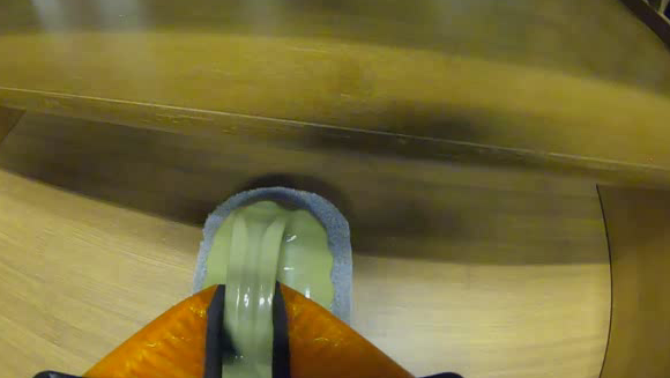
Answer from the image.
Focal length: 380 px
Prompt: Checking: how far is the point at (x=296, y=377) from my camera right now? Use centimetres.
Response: 8.2cm

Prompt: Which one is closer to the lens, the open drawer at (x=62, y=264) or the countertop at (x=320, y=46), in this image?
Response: The countertop

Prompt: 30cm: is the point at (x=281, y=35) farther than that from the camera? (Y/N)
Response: N

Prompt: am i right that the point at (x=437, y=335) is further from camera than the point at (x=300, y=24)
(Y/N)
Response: Y

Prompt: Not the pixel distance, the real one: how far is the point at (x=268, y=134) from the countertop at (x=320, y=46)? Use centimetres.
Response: 4.8cm

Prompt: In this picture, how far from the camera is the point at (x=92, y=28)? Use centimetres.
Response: 13.5cm

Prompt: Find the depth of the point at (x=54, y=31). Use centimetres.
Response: 13.5cm

